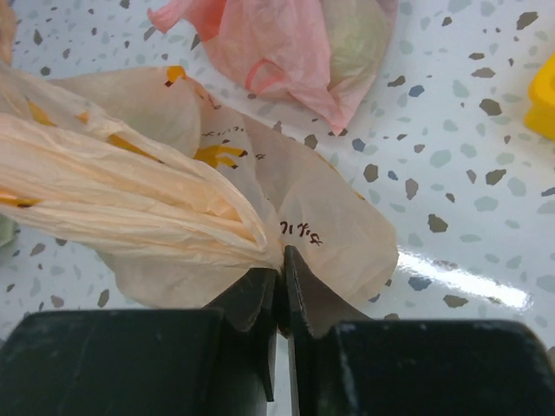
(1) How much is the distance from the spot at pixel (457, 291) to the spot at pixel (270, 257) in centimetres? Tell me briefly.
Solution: Around 23.7 cm.
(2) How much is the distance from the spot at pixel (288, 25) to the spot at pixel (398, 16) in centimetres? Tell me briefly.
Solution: Around 16.4 cm.
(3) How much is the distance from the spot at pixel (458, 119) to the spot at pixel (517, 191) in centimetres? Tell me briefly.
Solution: Around 8.6 cm.
